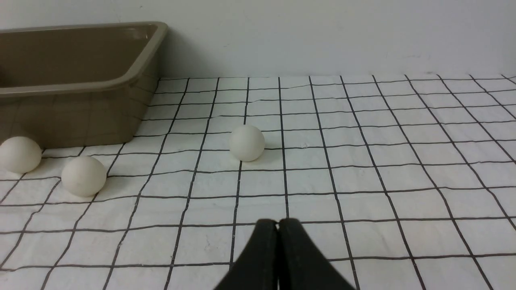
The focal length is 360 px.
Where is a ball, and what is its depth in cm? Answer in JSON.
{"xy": [246, 138], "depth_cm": 38.6}
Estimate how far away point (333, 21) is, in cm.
52.9
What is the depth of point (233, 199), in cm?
35.3
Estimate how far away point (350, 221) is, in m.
0.322
